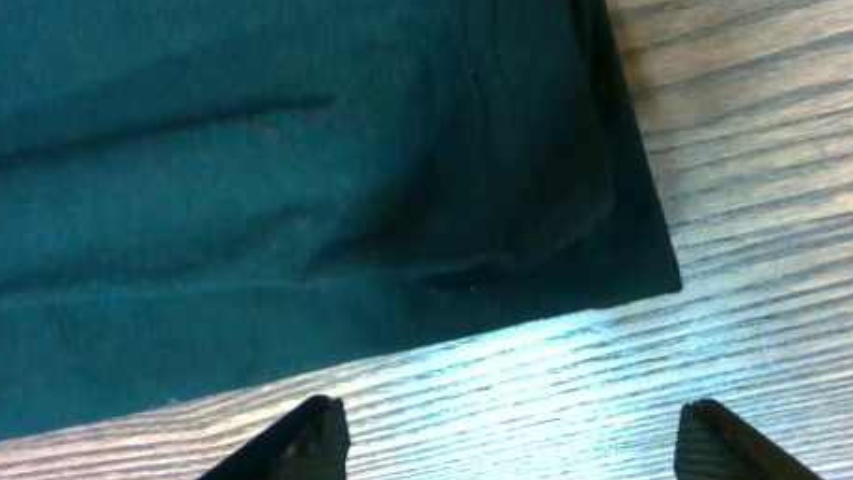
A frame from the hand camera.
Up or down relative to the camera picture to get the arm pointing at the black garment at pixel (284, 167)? Up.
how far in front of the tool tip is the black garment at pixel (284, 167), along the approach 2.4 in.
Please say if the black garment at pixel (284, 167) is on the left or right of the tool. Left.
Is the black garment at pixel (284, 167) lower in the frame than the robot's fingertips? No.
